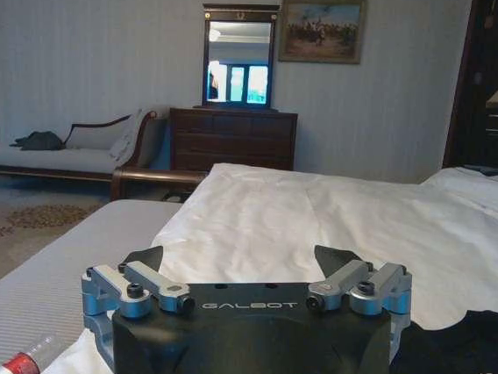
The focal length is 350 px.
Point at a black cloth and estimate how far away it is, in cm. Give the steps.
Location: (39, 140)
Endpoints: (15, 140), (61, 140)
Size in pixels = 61 - 15 = 46 px
Real size: about 47.3 cm
Distance = focal length * real size / size in pixels = 350 * 47.3 / 46 = 359.9 cm
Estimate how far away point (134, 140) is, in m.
2.96
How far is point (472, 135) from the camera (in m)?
3.17
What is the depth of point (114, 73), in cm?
355.3
